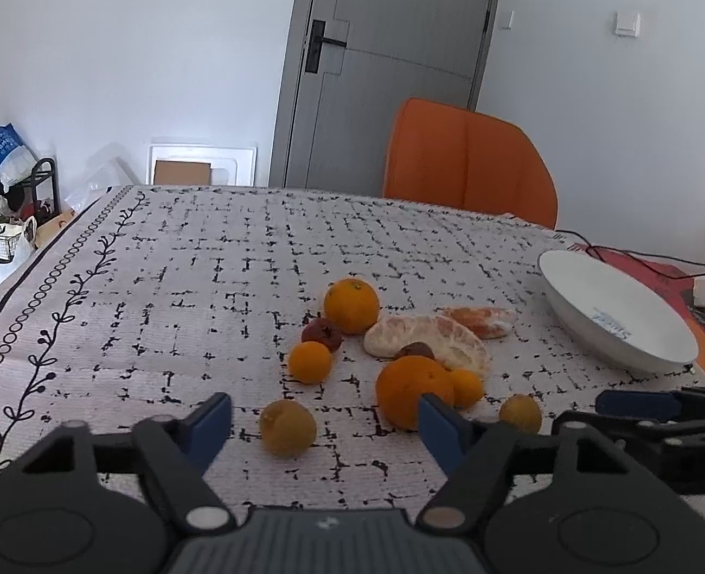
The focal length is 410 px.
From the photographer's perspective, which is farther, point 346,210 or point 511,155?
point 511,155

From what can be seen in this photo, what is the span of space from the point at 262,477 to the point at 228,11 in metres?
1.664

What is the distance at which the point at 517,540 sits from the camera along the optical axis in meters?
0.050

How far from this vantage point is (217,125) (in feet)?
4.923

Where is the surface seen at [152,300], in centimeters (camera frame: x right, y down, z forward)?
(-13.8, 0.8, 25.5)

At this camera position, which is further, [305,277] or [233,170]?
[233,170]

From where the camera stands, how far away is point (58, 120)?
1.274 m

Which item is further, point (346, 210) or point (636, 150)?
point (636, 150)

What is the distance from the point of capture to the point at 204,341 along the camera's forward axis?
235 millimetres

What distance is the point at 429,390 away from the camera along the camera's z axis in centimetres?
19.7

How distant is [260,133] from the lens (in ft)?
5.127

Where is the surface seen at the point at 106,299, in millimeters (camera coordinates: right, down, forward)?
(-171, 7, 245)

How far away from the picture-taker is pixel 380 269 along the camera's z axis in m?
0.355

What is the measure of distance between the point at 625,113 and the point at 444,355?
111.7 centimetres

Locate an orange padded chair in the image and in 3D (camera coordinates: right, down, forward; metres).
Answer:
(467, 159), at (0.259, -0.287, 0.853)

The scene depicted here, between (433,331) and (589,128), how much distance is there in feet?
3.828

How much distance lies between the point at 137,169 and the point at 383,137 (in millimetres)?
1068

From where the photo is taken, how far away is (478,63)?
1.568m
